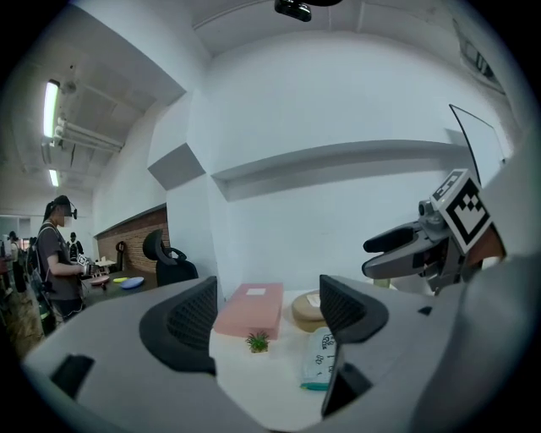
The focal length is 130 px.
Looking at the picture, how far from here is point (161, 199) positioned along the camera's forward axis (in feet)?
2.837

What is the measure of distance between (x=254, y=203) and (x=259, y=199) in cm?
3.7

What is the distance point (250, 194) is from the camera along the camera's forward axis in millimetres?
790

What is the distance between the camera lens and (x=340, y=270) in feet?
2.125

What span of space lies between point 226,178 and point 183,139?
351 mm

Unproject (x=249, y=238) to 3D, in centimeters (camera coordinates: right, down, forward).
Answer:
(-12.8, 15.0, 78.4)

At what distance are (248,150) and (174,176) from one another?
1.642 feet

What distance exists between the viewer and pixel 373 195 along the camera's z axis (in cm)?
61.3

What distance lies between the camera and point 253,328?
0.331 meters

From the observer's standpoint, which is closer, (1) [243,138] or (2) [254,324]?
(2) [254,324]

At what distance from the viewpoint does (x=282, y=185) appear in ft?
2.437

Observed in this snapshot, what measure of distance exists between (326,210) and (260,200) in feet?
1.283

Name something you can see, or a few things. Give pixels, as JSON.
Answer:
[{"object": "pouch", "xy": [318, 359]}]

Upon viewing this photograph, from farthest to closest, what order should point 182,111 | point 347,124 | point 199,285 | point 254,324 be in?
point 182,111 > point 347,124 > point 254,324 > point 199,285

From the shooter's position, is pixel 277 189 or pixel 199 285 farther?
pixel 277 189

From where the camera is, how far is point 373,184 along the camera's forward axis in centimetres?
61.3

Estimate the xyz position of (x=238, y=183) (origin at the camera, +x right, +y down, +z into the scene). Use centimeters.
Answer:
(-20.7, -21.1, 81.3)

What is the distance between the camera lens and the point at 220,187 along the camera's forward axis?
768 mm
